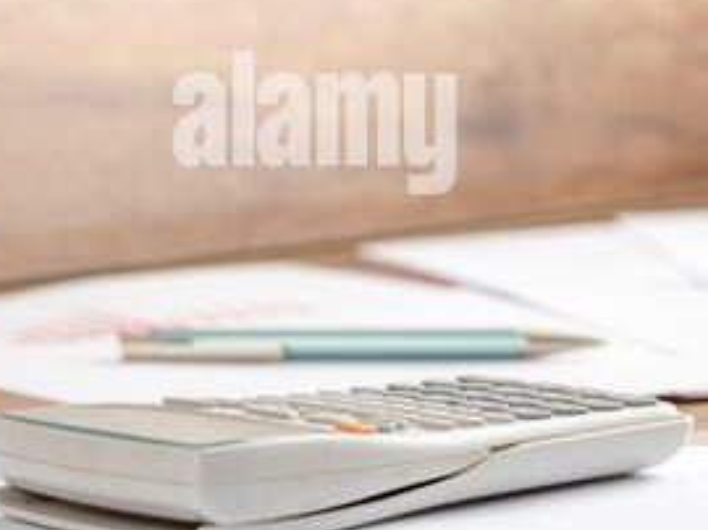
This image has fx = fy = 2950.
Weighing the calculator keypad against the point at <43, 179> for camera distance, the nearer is the calculator keypad.
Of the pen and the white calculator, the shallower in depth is the white calculator.
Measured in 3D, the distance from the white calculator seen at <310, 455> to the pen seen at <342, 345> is 23 centimeters.
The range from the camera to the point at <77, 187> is 109 centimeters.
